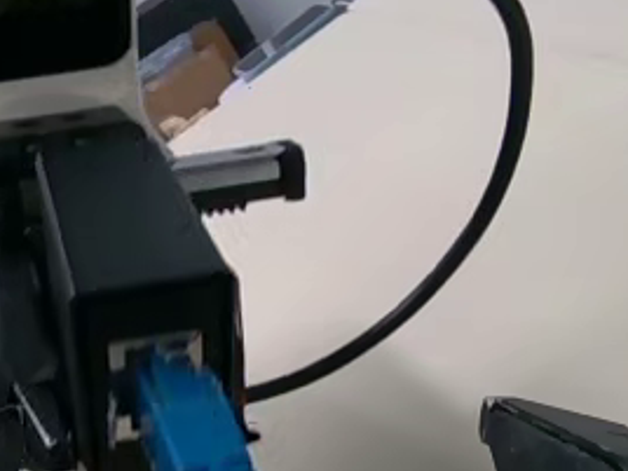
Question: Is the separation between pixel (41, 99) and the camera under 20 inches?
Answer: yes

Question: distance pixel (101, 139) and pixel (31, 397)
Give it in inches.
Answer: about 2.3 inches

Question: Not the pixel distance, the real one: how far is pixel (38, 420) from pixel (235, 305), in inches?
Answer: about 1.3 inches

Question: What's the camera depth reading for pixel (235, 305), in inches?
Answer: about 4.9 inches

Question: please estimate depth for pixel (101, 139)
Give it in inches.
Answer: about 6.8 inches

